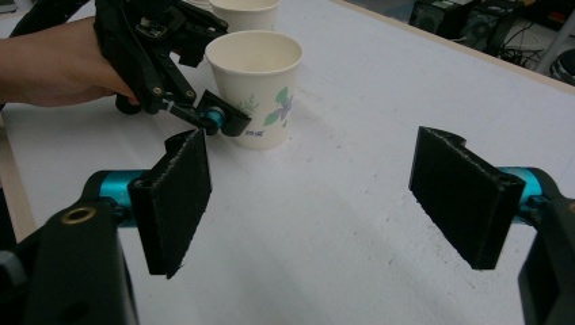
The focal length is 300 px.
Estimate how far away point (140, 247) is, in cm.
19.6
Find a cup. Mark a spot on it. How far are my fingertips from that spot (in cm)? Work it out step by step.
Where the fingertips would meet: pixel (310, 179), depth ≈ 11.2 cm
Cup: pixel (254, 57), depth ≈ 25.2 cm
Forward = object depth - fingertip depth = 25.2 - 11.2 = 14.0 cm
Right of the fingertips ≈ -3.7 cm
Down from the fingertips ≈ -9.6 cm
Total distance = √(forward² + right² + down²) = √(14.0² + (-3.7)² + (-9.6)²) = 17.4 cm
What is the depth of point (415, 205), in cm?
22.5
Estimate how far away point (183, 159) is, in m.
0.088
